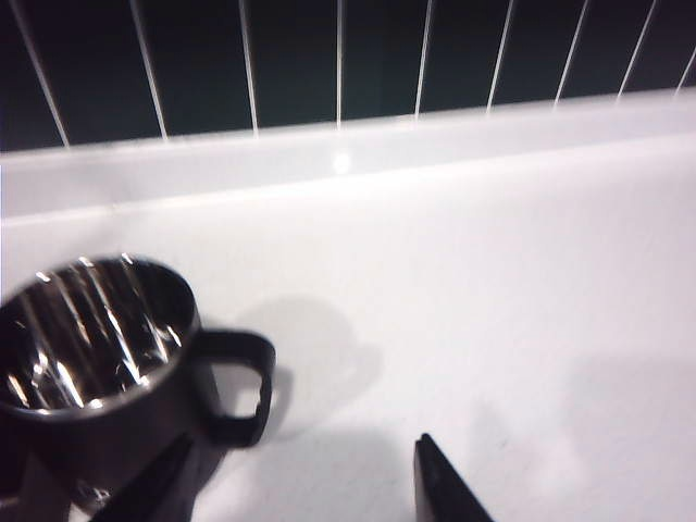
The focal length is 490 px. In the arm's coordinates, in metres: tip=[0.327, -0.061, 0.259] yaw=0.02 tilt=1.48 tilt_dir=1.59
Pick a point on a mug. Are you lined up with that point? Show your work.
Mug: at (102, 370)
Where the gripper would land if lowered straight down: below the image
Gap right in the image: about -0.117 m
Gap up in the image: about 0.107 m
Image right, in the arm's axes = (cos(yaw), sin(yaw)) = (cos(0.02), sin(0.02)) = (1.000, 0.020)
Image up, in the arm's axes = (-sin(yaw), cos(yaw)) = (-0.020, 1.000)
Move = gap right * image right + gap up * image up = -0.117 * (1.000, 0.020) + 0.107 * (-0.020, 1.000) = (-0.119, 0.105) m
Goal = tip + move = (0.327, -0.061) + (-0.119, 0.105) = (0.208, 0.044) m
Length of the move = sqrt((-0.119)^2 + 0.105^2) = 0.159 m
Lined up (within 0.02 m)? 0.159 >= 0.02, so no
